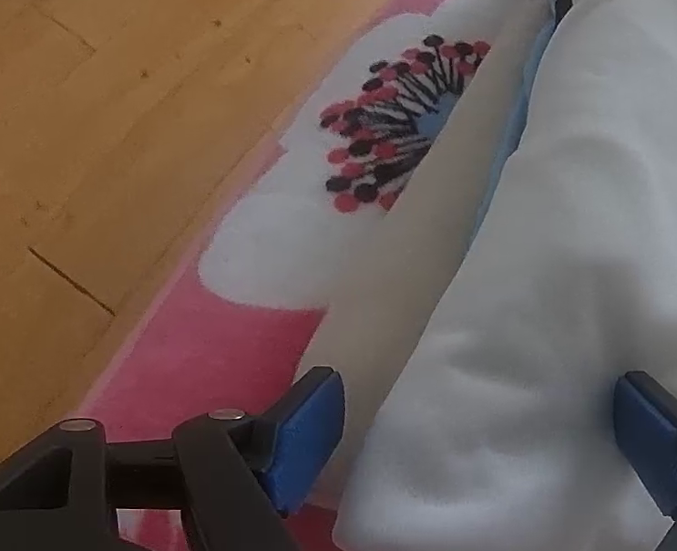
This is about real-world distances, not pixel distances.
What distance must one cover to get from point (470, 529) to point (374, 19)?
31.0 centimetres

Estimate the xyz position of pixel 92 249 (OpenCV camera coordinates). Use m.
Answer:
(-0.269, -0.024, 0.712)

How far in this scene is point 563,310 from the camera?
0.143 meters

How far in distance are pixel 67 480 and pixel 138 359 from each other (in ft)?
0.554

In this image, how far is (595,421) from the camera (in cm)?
13.4

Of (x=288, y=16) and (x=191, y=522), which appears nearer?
(x=191, y=522)

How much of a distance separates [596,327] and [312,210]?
16.1 centimetres

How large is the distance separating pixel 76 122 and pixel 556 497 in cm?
77.4

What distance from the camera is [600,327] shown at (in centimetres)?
14.2

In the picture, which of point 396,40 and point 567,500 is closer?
point 567,500

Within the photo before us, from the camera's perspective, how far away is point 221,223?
0.295 metres

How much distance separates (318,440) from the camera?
0.406 feet

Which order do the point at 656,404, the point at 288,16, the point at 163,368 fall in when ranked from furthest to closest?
the point at 288,16
the point at 163,368
the point at 656,404

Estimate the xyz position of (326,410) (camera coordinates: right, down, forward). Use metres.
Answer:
(-0.003, 0.025, 0.128)

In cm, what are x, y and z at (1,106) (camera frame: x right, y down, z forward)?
(-42.8, -19.5, 76.1)

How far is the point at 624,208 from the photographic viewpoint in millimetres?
154

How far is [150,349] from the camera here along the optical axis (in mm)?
259

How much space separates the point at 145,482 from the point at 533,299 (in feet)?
0.297

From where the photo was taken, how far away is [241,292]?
263 mm

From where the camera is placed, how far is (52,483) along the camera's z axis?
0.303 ft

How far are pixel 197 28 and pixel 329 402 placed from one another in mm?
851

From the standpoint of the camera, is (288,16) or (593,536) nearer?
(593,536)

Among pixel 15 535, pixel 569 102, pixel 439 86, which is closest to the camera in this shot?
pixel 15 535
